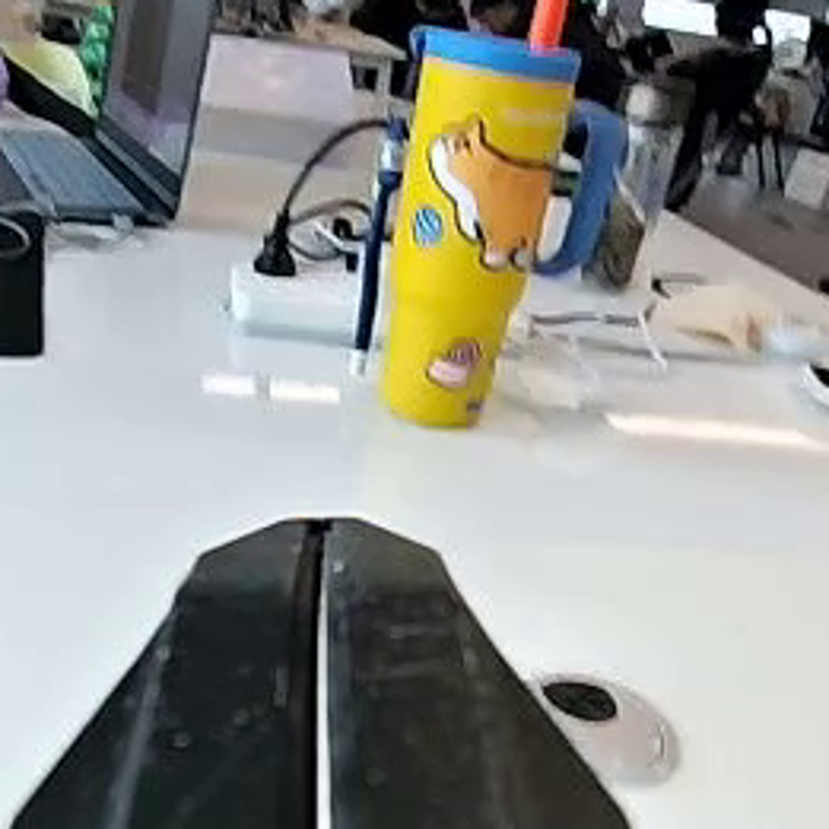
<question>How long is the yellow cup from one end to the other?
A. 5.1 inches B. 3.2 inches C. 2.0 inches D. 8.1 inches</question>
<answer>D</answer>
